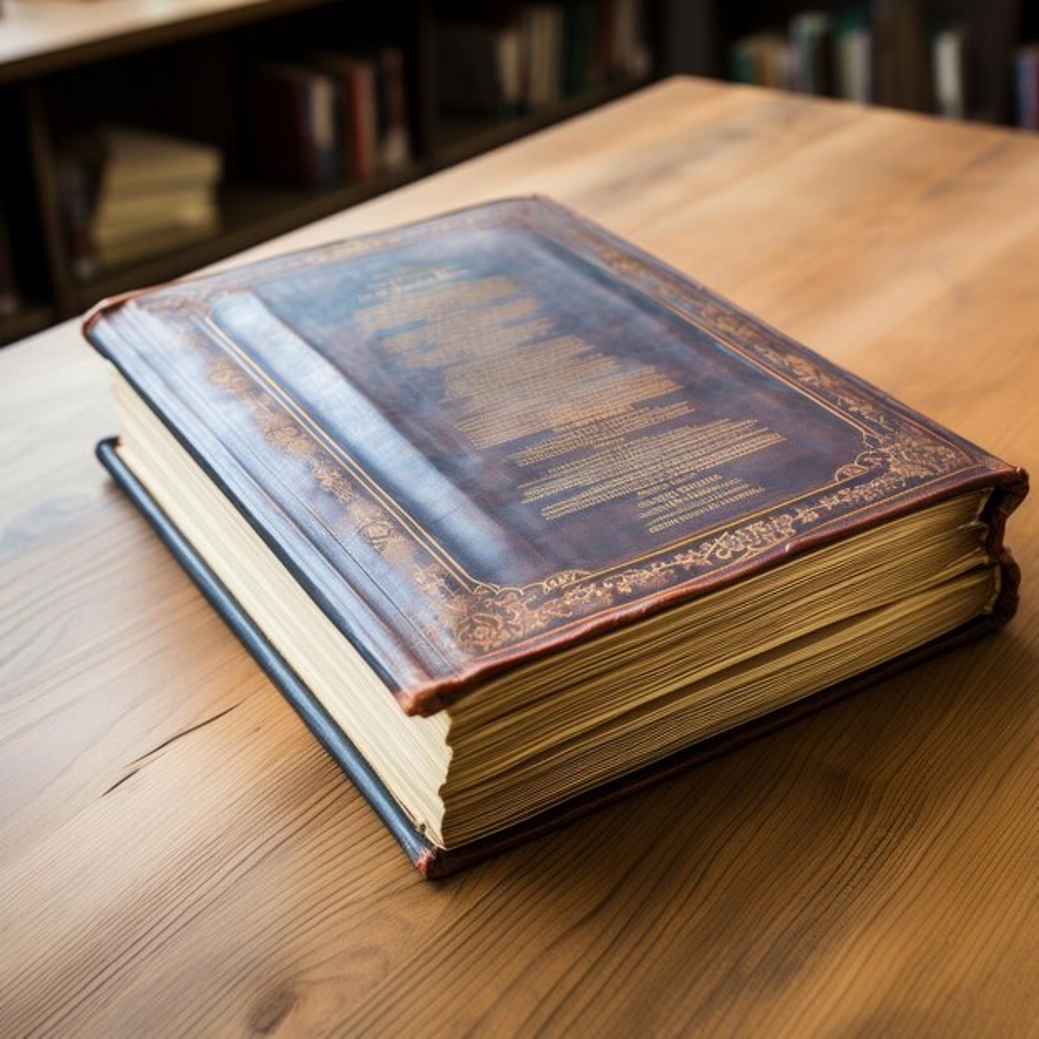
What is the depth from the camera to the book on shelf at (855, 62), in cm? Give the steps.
Edge pixels: (853, 10), (853, 101)
Actual span across the line of sight ≈ 18.8 cm
Apparent span = 101 − 10 = 91 px
Focal length ≈ 1370 px
Depth = focal length × actual span / apparent span = 1370 × 18.8 / 91 = 283.0 cm
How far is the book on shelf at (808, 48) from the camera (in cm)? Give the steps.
Edge pixels: (810, 11), (810, 94)
Actual span across the line of sight ≈ 17.2 cm
Apparent span = 94 − 11 = 83 px
Depth = focal length × actual span / apparent span = 1370 × 17.2 / 83 = 283.9 cm
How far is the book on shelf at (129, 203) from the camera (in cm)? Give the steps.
Edge pixels: (56, 176), (222, 176)
Actual span across the line of sight ≈ 28.2 cm
Apparent span = 222 − 56 = 166 px
Depth = focal length × actual span / apparent span = 1370 × 28.2 / 166 = 232.7 cm
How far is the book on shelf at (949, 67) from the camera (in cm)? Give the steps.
Edge pixels: (947, 28), (950, 117)
Actual span across the line of sight ≈ 18.1 cm
Apparent span = √((950 − 947)² + (117 − 28)²) = 89 px
Depth = focal length × actual span / apparent span = 1370 × 18.1 / 89 = 278.6 cm
